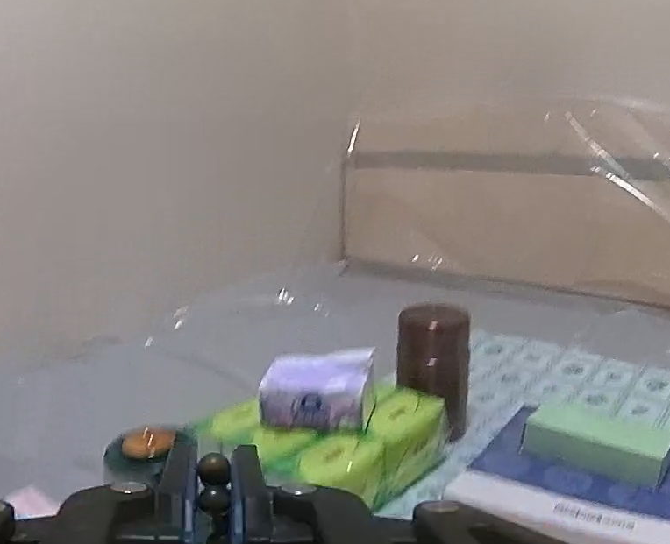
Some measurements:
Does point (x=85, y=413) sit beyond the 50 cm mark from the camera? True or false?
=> True
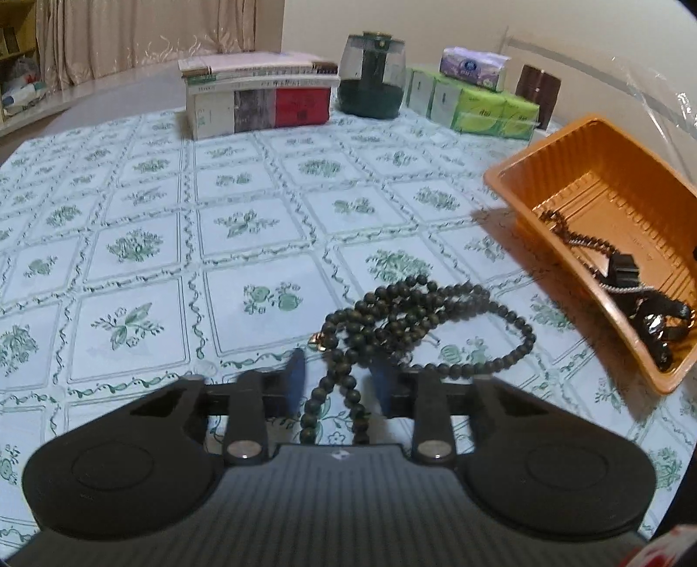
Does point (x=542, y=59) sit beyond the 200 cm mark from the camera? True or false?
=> False
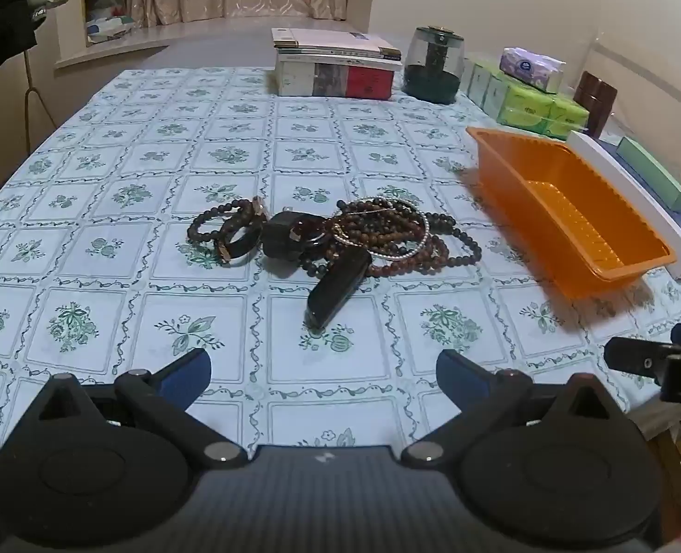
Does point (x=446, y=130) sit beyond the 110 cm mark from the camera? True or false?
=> False
